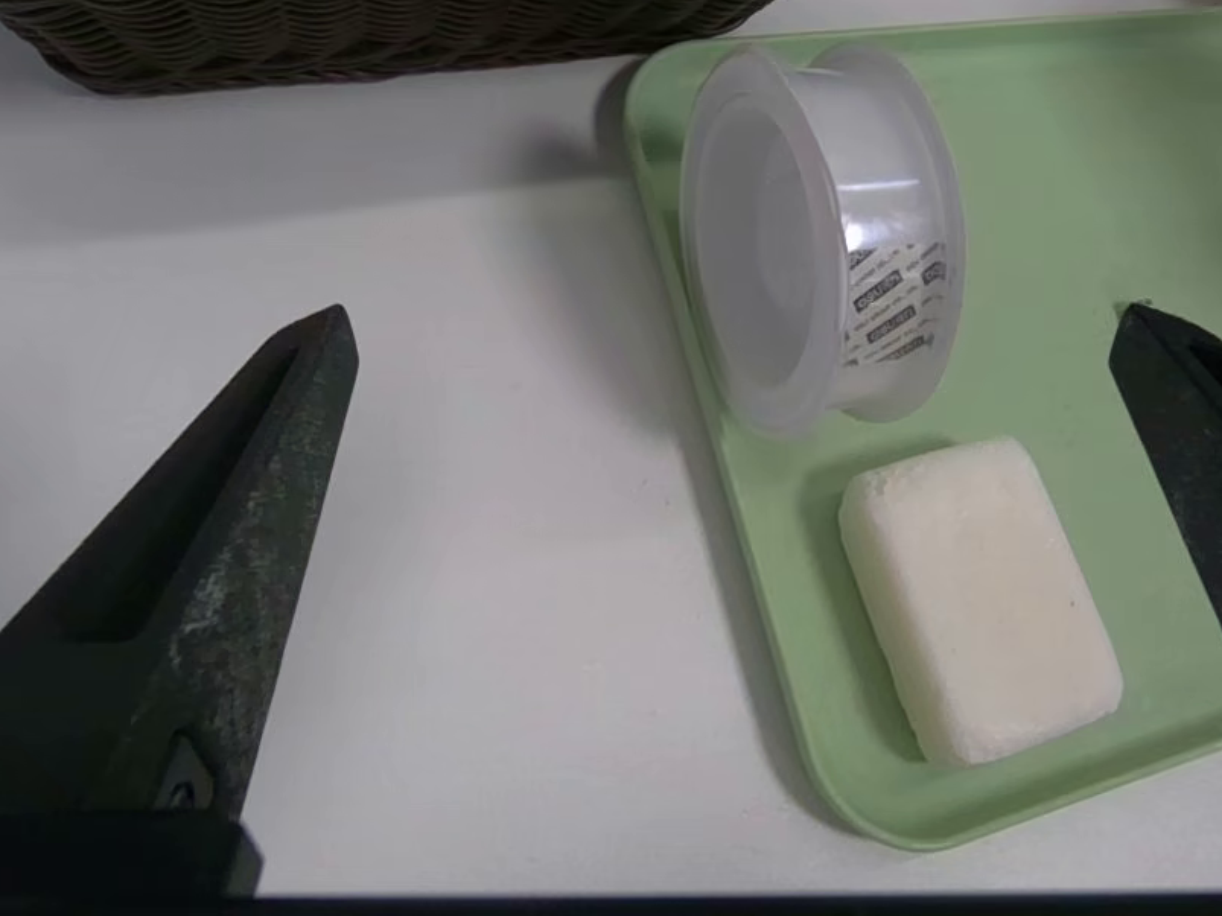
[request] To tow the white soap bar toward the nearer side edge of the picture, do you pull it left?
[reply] no
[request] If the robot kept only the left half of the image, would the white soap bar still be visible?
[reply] no
